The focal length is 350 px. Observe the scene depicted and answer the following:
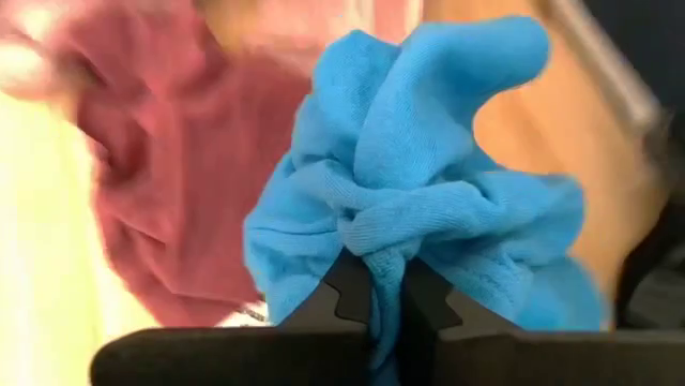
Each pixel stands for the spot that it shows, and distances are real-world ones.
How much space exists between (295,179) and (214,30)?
0.209 m

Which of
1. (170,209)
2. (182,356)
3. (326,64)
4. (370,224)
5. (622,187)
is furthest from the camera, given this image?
(622,187)

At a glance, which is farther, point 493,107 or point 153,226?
point 493,107

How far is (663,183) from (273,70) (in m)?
0.265

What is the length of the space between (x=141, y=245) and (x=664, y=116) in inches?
12.50

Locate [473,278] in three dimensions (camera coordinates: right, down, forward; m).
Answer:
(0.038, 0.024, 0.102)

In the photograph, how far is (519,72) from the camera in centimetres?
9.7

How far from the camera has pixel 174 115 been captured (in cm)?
18.3

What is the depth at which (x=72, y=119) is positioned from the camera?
9.68 inches

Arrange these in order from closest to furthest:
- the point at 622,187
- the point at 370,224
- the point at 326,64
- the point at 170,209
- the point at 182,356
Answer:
the point at 182,356, the point at 370,224, the point at 326,64, the point at 170,209, the point at 622,187

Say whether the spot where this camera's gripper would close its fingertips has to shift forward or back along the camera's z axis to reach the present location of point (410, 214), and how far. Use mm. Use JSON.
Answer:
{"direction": "back", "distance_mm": 21}

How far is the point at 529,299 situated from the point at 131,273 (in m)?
0.207

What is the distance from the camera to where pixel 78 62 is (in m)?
0.220

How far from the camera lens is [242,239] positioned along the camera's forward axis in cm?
20.4

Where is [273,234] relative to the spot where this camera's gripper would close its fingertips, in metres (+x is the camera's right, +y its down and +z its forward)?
(-0.034, -0.006, 0.005)

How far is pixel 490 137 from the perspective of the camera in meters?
0.240

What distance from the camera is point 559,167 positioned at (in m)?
0.234

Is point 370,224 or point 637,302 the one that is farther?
point 637,302

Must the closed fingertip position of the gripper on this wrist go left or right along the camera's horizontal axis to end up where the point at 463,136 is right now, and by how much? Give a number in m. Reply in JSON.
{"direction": "right", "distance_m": 0.026}

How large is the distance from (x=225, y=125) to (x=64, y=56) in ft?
0.402

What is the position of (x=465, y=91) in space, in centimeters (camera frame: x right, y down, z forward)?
(3.7, -3.2, 10.6)

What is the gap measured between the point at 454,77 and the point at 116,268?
21.2cm

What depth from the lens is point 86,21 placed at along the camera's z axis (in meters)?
0.203

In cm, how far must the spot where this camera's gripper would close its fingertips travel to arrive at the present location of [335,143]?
3.7

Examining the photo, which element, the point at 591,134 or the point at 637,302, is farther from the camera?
the point at 591,134

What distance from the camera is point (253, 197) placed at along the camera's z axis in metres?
0.206

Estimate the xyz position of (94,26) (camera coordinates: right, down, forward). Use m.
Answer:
(-0.147, -0.100, 0.202)
